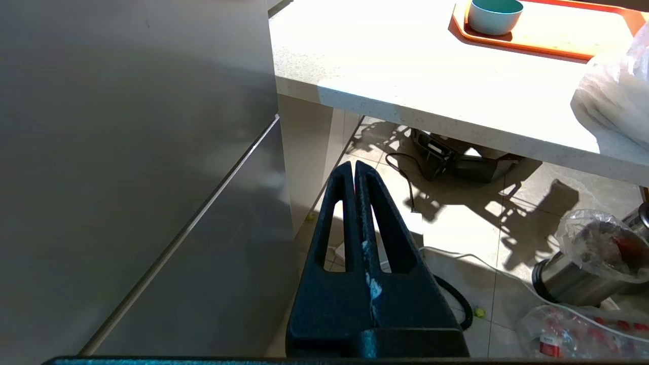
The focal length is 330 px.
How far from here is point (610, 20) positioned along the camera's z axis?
0.766m

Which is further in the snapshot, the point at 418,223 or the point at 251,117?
the point at 418,223

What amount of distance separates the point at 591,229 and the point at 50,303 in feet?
4.233

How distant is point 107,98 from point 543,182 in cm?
183.3

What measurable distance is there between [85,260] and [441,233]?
1.315 metres

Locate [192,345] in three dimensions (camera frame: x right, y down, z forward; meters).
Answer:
(-0.214, 0.255, 0.517)

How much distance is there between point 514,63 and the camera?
26.06 inches

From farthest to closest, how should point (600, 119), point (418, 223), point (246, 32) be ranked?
point (418, 223) → point (600, 119) → point (246, 32)

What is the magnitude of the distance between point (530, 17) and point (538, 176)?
42.72 inches

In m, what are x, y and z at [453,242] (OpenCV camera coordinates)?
(0.525, 0.237, 1.370)

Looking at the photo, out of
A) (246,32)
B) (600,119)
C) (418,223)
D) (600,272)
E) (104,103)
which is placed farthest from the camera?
(418,223)

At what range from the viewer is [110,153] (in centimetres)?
28.5

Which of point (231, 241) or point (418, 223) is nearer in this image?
point (231, 241)

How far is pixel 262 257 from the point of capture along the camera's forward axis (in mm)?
666

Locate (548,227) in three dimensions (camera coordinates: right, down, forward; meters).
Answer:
(0.967, 0.185, 1.433)

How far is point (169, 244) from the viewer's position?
0.393 m

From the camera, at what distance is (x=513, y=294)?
1223 millimetres

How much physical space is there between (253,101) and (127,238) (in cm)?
23.8

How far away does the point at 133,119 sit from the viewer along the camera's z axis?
29.4 centimetres

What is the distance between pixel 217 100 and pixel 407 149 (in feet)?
4.948

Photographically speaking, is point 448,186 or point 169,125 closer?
point 169,125

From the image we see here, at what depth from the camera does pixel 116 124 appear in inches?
11.07

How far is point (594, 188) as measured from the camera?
159.2 cm
